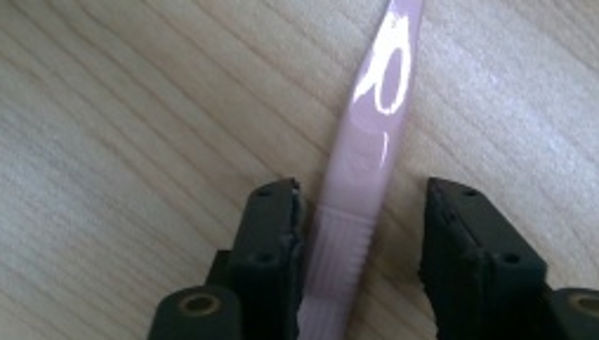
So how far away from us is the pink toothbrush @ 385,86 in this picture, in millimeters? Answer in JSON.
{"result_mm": 108}

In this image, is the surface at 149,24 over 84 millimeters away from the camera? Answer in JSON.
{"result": true}

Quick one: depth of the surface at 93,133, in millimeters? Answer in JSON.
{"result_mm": 115}

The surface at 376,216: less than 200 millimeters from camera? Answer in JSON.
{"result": true}

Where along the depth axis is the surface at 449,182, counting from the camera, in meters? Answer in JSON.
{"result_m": 0.106}

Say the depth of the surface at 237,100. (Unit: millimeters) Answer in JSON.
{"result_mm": 111}

